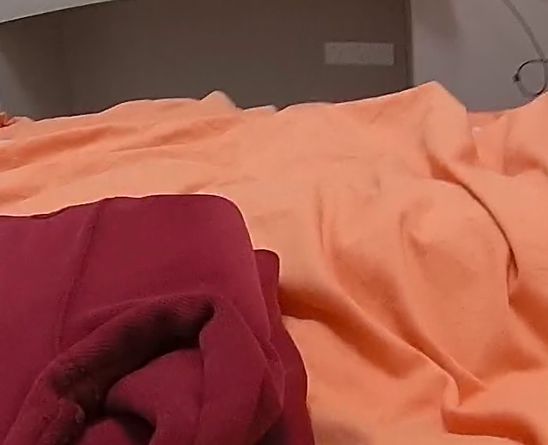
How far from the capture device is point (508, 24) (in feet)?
5.196

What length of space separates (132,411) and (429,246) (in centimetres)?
21.1

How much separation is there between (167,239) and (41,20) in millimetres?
2238

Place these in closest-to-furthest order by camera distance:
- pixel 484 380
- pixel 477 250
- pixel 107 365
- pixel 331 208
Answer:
pixel 107 365
pixel 484 380
pixel 477 250
pixel 331 208

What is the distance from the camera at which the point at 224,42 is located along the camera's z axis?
228.8 centimetres

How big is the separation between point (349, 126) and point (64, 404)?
484 mm

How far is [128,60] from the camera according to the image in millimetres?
2358

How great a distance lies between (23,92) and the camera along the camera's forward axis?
2093 millimetres

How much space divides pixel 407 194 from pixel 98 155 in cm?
33.4

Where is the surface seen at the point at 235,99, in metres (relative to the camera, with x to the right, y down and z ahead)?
(-0.137, -0.487, 2.360)

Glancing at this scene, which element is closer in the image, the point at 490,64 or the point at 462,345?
the point at 462,345

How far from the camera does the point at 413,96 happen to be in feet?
1.849

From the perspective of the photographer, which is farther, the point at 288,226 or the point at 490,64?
the point at 490,64

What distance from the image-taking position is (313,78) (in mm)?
2284

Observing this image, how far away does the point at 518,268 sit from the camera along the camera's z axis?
289 millimetres

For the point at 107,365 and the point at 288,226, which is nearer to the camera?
the point at 107,365

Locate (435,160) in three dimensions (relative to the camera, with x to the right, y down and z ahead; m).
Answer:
(0.115, -0.047, 0.421)

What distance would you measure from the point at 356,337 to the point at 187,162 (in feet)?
1.067

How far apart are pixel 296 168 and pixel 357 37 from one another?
1.869 meters

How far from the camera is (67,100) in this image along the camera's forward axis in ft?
7.801

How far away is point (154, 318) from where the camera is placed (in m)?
0.160

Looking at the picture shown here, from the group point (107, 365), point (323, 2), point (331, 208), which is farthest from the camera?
point (323, 2)

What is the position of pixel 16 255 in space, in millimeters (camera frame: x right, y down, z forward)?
(-128, 14, 286)
